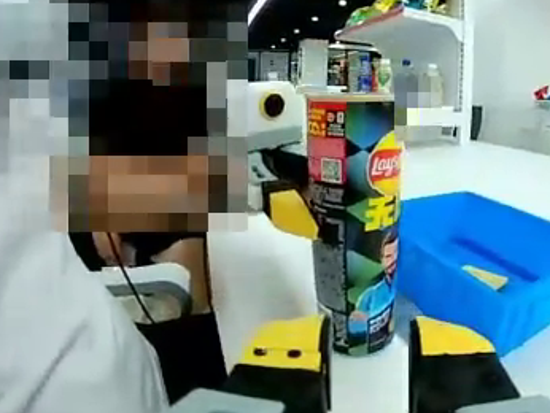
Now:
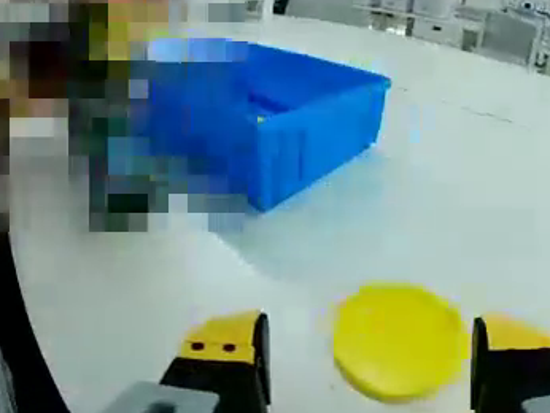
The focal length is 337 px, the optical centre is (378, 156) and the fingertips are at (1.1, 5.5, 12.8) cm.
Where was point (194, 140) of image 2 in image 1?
[428, 293]
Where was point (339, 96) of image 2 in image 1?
out of view
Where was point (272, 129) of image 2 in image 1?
[510, 303]
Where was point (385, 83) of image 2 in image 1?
out of view
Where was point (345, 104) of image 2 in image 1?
out of view
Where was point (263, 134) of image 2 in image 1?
[503, 307]
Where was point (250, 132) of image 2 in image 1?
[491, 303]
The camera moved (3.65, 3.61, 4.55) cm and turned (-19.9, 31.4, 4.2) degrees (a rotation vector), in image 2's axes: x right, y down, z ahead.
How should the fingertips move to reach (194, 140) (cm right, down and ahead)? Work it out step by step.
In image 1: (428, 293)
Lens distortion: too large to triangulate
Depth by eye ≈ 24.6 cm
Right of the camera ≈ -15.1 cm
Down from the camera ≈ -1.3 cm
Offset = (right, down, depth) − fingertips = (-15.1, -1.3, 24.6) − (1.1, 5.5, 12.8) = (-16.2, -6.8, 11.8) cm
Between the fingers? no
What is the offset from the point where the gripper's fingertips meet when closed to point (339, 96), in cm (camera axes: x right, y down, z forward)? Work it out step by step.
In image 1: out of view, so can't triangulate
Depth by eye ≈ 25.4 cm
Right of the camera ≈ -3.0 cm
Down from the camera ≈ -4.7 cm
Offset = (right, down, depth) − fingertips = (-3.0, -4.7, 25.4) − (1.1, 5.5, 12.8) = (-4.1, -10.2, 12.6) cm
Between the fingers? no
